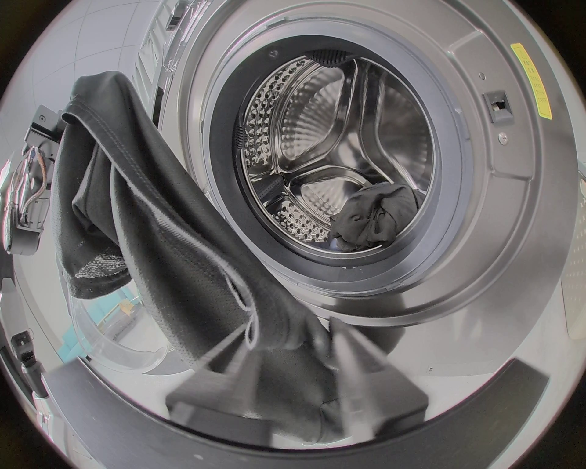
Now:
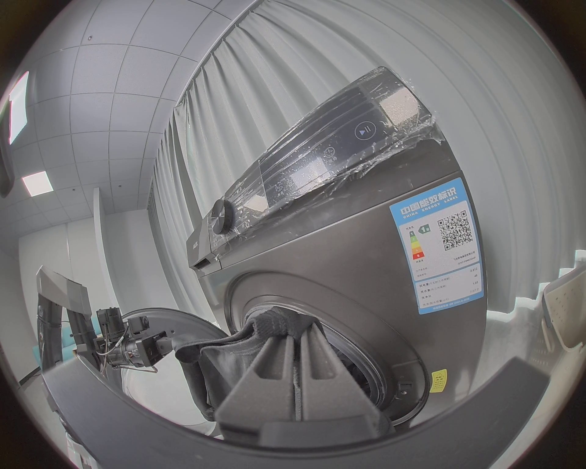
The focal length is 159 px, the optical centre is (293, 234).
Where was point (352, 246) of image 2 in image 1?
out of view
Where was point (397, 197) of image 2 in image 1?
out of view
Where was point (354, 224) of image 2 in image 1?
out of view
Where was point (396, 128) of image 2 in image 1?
out of view
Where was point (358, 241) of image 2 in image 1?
out of view
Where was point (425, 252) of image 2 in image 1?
out of view
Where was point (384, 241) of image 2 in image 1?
out of view
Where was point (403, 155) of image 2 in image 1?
out of view
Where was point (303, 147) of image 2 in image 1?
out of view
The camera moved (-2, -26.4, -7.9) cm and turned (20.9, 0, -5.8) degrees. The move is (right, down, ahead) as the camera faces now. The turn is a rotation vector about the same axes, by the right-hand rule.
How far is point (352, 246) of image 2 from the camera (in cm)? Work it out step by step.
Same point in image 1: out of view, so can't triangulate
Depth: about 14.9 cm
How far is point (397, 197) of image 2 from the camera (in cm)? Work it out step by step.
Same point in image 1: out of view, so can't triangulate
Depth: about 11.7 cm
